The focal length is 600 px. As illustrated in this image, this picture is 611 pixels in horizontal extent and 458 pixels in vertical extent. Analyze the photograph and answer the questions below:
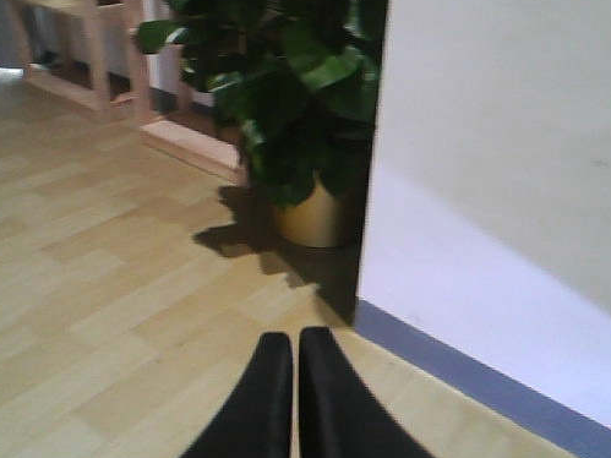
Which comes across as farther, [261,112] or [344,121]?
[344,121]

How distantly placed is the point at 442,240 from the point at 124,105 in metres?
1.97

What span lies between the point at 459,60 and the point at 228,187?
1.28m

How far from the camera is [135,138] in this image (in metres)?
2.60

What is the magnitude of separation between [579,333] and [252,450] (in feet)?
4.04

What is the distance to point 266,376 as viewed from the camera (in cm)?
10.4

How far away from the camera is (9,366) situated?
4.590 feet

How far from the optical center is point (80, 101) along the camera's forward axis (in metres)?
2.78

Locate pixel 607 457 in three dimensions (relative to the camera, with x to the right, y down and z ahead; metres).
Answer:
(0.607, 0.459, 1.250)

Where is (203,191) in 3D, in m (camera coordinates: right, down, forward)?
(-0.373, -0.137, 2.220)

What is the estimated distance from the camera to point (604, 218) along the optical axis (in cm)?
106.2

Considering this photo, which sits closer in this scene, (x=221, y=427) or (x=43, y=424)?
(x=221, y=427)

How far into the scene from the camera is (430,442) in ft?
4.25

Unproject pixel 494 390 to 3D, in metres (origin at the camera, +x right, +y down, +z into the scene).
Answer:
(0.418, 0.357, 1.368)

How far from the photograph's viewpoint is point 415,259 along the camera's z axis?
1.37 meters

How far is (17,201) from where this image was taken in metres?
2.07

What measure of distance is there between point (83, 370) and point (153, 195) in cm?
88.7

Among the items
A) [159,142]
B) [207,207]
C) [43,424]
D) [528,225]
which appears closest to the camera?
[528,225]

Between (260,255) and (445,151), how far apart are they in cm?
81.4

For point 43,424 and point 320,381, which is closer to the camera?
point 320,381

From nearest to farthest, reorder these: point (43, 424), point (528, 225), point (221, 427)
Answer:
1. point (221, 427)
2. point (528, 225)
3. point (43, 424)

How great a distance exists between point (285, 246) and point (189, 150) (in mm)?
729

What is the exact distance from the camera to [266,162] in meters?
1.56
